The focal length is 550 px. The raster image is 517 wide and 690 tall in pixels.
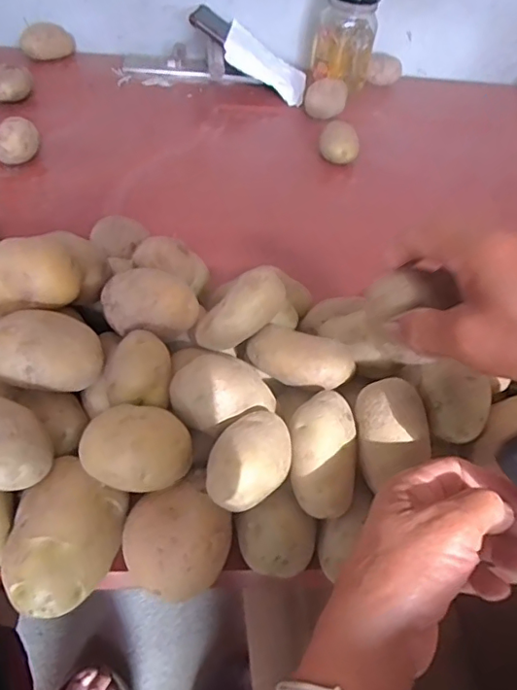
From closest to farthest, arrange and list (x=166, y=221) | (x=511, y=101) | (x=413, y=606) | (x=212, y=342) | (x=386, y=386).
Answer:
(x=413, y=606) < (x=386, y=386) < (x=212, y=342) < (x=166, y=221) < (x=511, y=101)

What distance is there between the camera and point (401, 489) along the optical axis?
0.259m

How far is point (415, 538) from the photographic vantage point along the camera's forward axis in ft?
0.753

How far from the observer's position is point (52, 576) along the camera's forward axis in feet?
0.925

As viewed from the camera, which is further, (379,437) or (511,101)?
(511,101)

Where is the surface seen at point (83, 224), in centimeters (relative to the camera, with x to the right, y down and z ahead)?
(-17.6, -12.1, 54.8)

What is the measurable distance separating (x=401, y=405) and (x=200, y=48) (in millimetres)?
671

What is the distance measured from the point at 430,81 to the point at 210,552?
743 mm

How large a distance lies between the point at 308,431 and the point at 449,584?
0.116 m

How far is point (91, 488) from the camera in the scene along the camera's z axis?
31.2 centimetres

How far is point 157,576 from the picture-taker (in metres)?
0.297

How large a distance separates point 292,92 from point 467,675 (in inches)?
30.10

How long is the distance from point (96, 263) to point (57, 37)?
52.8 cm

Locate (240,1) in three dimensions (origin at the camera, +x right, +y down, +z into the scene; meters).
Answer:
(-0.024, -0.465, 0.740)

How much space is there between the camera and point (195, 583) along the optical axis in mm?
300

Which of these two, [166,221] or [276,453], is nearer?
[276,453]

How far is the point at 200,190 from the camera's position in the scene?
0.623 m

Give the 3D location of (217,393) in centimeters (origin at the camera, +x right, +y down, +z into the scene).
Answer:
(-2.5, 2.9, 32.8)

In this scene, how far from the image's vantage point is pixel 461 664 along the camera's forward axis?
2.154 ft

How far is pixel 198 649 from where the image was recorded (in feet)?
2.159

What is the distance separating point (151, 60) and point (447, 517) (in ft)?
2.472

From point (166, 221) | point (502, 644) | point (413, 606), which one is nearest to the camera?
point (413, 606)

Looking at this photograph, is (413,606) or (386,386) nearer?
(413,606)
